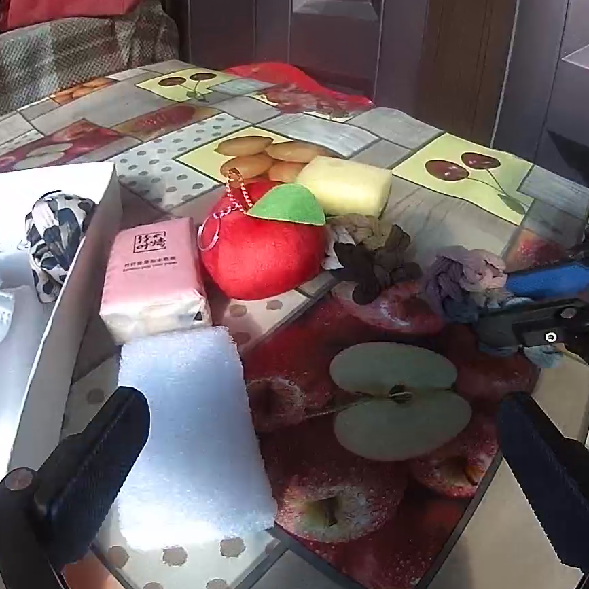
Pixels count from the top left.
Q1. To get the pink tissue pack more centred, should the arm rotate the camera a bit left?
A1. yes

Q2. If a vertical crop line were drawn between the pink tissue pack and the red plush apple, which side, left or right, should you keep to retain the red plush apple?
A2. right

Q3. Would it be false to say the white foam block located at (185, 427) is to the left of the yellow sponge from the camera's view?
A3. no

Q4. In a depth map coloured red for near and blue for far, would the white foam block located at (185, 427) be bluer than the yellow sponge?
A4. no

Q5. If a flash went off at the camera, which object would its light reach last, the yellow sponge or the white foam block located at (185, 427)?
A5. the yellow sponge

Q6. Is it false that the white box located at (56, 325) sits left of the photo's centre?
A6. no

